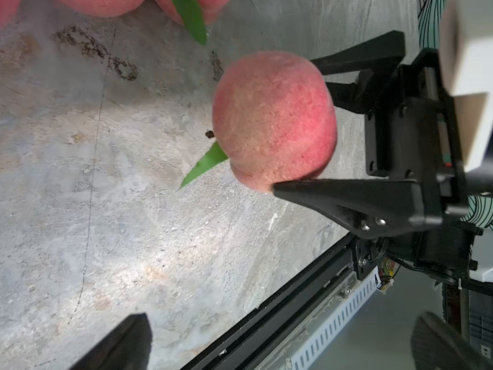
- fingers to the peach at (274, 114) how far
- 99mm
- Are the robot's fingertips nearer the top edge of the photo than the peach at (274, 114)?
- no
